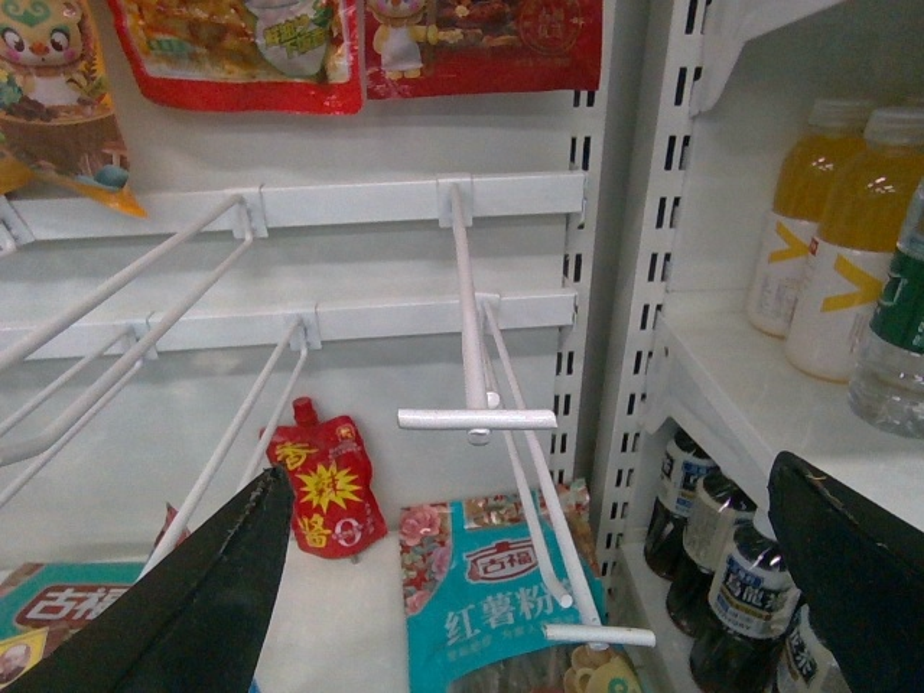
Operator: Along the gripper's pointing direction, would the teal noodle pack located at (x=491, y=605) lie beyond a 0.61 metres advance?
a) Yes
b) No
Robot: b) No
